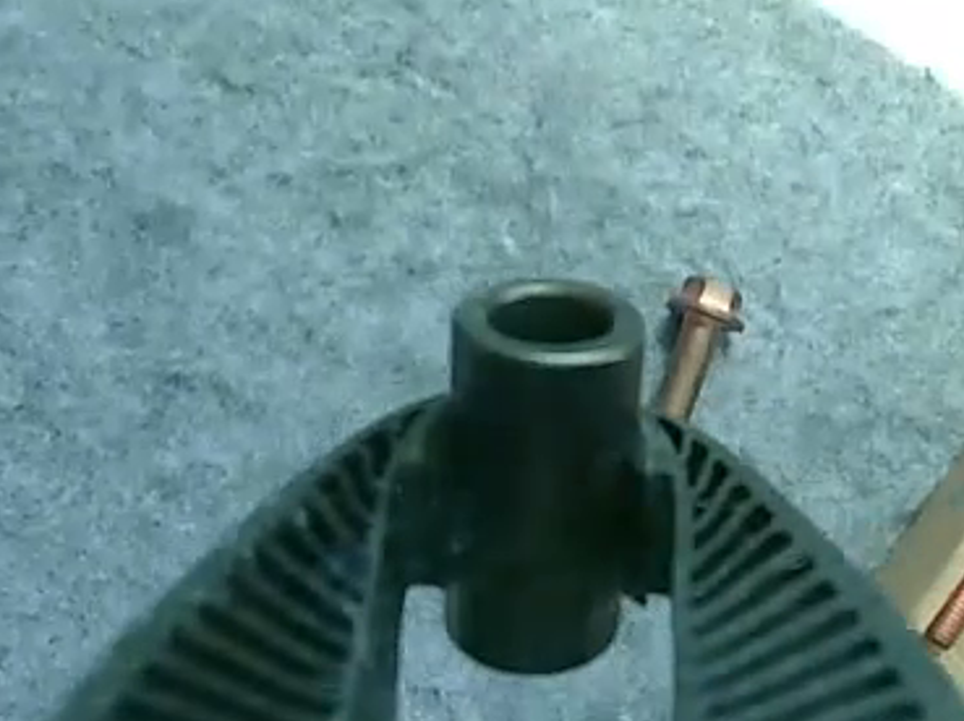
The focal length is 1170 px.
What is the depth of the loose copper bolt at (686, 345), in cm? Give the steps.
Actual span ≈ 3.2 cm
Edges: (658, 392), (725, 282)
Apparent span = √((725 - 658)² + (392 - 282)²) = 129 px
Distance from the camera = focal length × actual span / apparent span = 1170 × 3.2 / 129 = 29.0 cm
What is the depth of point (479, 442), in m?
0.108
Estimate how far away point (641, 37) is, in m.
0.331
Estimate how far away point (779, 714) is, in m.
0.082
